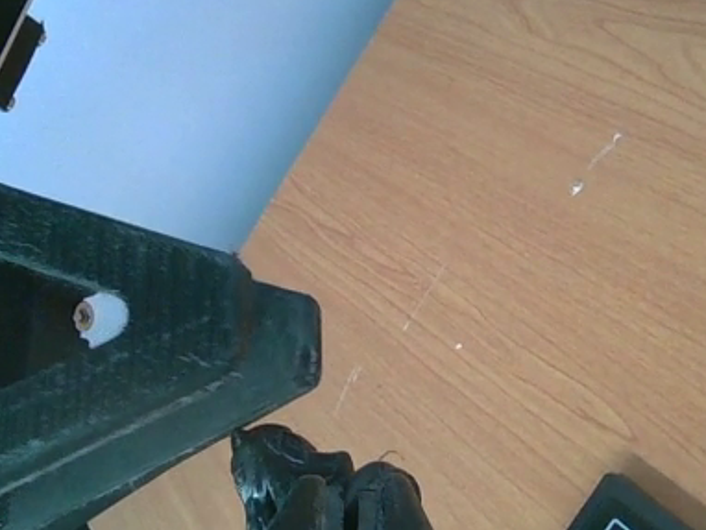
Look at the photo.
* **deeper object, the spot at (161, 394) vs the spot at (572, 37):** spot at (572, 37)
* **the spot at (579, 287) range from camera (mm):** 370
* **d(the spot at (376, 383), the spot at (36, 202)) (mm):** 353
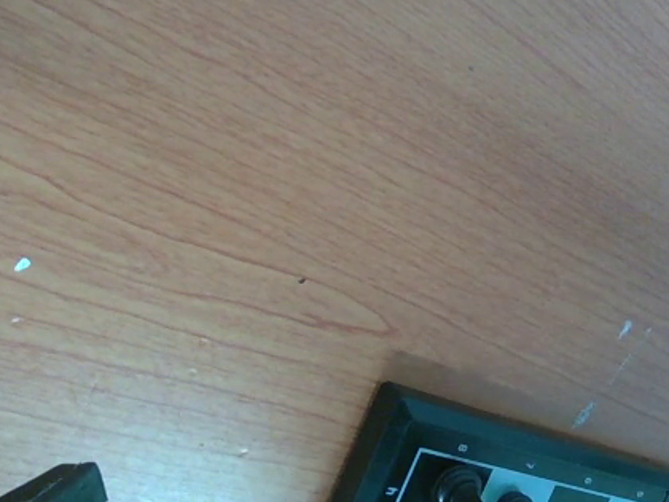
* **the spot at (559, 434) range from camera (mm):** 240
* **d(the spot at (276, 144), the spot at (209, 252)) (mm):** 36
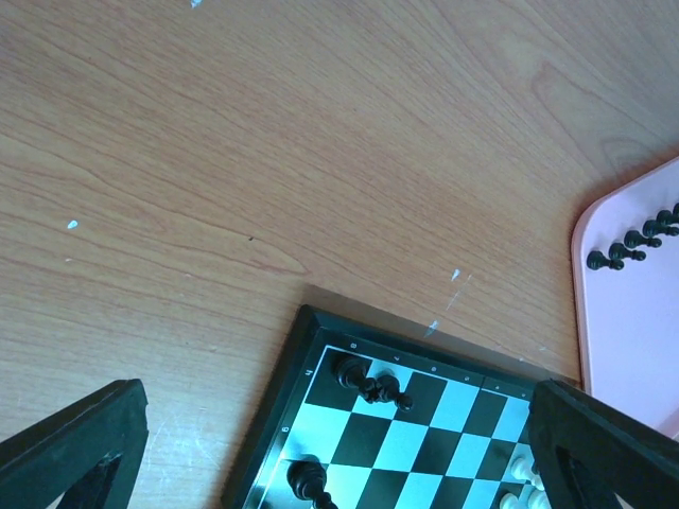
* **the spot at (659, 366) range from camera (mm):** 423
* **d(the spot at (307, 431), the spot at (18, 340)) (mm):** 138
